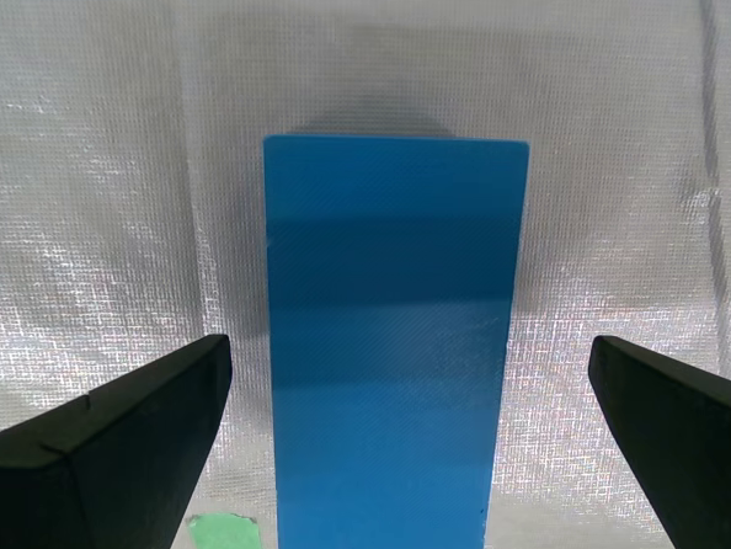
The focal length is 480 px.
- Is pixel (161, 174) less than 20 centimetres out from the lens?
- Yes
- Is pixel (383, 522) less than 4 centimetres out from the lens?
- No
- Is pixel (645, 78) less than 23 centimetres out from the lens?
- Yes
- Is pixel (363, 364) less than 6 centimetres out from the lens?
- No
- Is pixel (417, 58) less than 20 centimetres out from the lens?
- Yes
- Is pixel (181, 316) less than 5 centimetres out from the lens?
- No
